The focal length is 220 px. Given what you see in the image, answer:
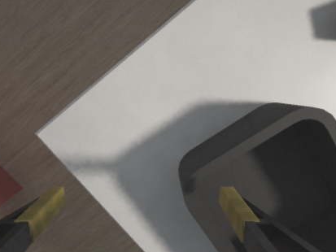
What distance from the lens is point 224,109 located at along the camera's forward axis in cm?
15.3

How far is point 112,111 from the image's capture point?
0.150m

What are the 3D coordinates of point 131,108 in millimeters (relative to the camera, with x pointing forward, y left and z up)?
(150, 25, 11)

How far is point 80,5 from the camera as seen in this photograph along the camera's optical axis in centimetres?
91.6

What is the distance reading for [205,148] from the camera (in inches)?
5.62

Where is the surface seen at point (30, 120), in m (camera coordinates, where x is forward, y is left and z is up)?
(0.982, 0.619, 0.022)

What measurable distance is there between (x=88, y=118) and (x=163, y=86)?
0.055 metres

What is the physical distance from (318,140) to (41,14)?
1.086 meters

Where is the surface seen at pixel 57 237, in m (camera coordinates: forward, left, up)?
(1.084, 0.569, -0.577)

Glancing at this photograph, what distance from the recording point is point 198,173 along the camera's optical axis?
0.397 ft

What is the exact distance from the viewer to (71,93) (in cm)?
97.1

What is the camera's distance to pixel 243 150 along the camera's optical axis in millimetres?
120

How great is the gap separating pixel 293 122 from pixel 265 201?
72 millimetres

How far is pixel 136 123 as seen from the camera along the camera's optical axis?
15.2cm

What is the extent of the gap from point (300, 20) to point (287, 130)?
2.67 inches

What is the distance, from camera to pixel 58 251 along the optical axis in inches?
43.22

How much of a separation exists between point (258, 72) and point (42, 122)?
1044 millimetres
